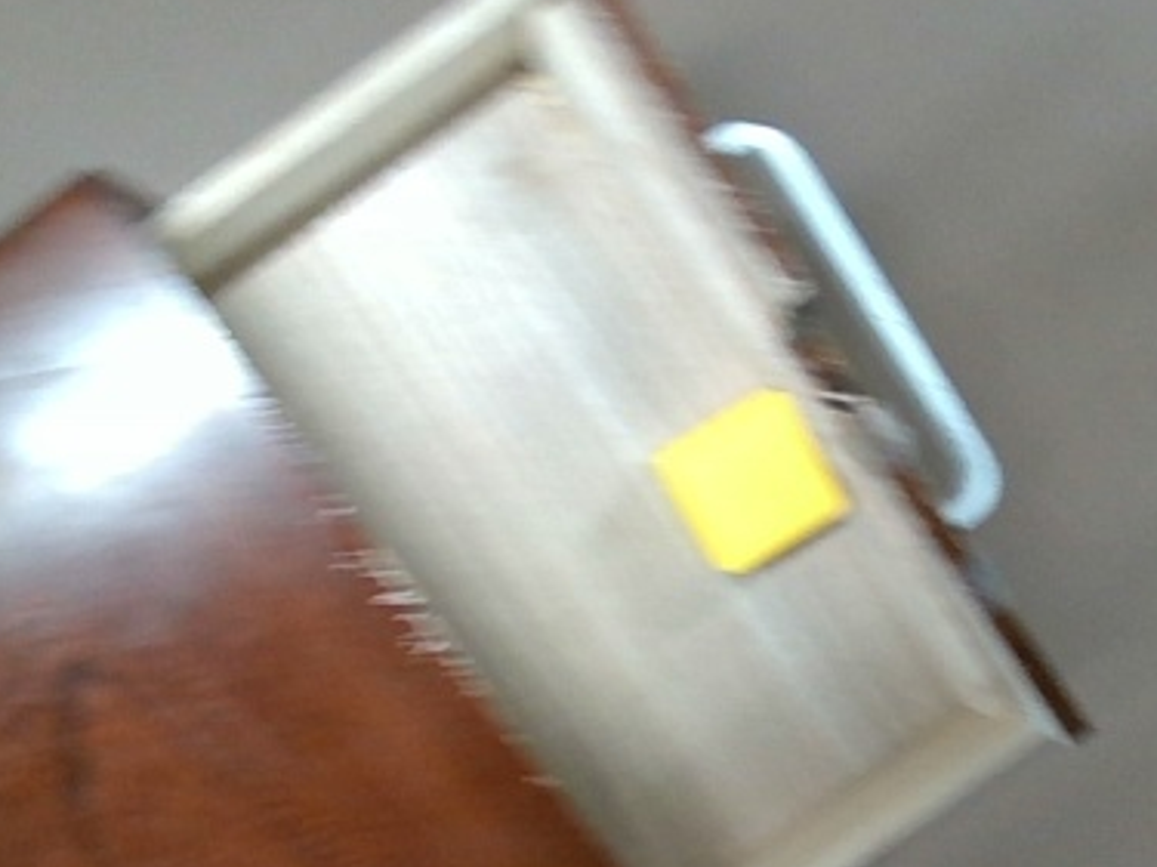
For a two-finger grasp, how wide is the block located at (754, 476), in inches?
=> Maybe 2.2 in.
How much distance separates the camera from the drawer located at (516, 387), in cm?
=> Around 45.5 cm.
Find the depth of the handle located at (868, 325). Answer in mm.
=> It's roughly 440 mm from the lens.
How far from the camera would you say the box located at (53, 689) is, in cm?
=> Somewhere near 37.2 cm.
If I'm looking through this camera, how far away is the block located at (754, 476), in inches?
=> The camera is 16.9 in from the block located at (754, 476).
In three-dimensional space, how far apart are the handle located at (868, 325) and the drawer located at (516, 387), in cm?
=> It's about 13.3 cm.
